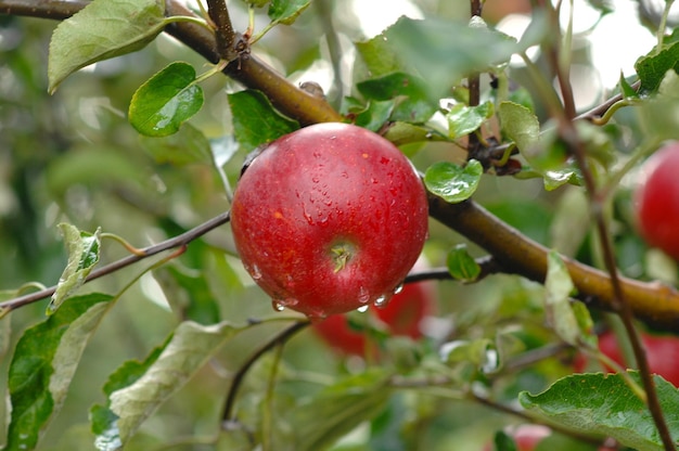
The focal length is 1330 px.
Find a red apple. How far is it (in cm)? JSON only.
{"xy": [329, 219], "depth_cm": 50.4}
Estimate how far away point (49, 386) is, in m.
0.575
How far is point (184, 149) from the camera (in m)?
0.657
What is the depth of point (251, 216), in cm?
51.4
